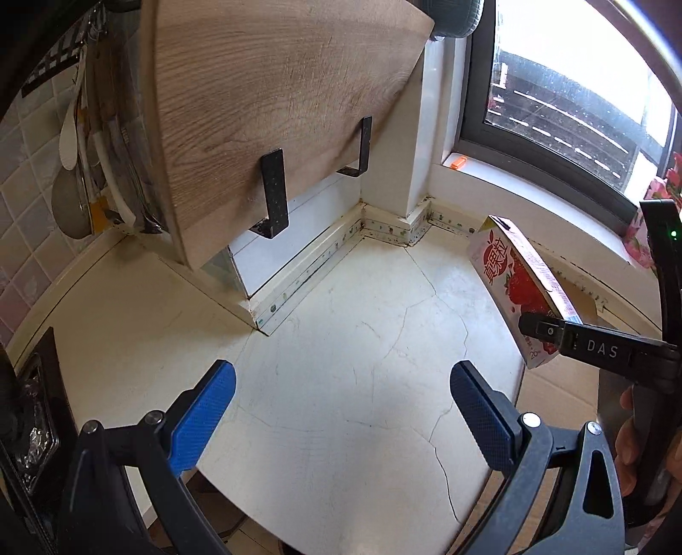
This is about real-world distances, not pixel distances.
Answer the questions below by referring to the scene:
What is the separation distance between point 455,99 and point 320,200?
315 mm

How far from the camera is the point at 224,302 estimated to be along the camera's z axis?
0.329 metres

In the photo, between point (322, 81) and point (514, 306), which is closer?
point (322, 81)

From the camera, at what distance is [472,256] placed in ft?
0.760

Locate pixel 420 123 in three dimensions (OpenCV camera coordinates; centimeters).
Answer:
(11.1, -22.9, 29.9)

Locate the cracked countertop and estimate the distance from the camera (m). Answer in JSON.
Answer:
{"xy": [341, 342], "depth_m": 0.315}

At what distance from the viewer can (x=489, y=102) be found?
15.33 inches

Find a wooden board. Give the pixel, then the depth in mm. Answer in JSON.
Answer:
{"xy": [273, 107], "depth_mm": 134}

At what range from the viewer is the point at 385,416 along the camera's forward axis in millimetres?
253

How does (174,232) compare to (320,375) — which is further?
(320,375)

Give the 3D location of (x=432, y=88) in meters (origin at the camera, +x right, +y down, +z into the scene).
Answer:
(0.134, -0.288, 0.279)

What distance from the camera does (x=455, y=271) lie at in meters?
0.390

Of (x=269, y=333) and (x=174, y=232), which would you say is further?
(x=269, y=333)

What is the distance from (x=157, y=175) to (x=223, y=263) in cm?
17.2

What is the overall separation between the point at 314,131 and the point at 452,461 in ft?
1.117

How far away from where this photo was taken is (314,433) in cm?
24.2

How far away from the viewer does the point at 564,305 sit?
0.493ft

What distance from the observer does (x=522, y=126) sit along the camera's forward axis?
1.256ft

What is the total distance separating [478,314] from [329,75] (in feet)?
1.106
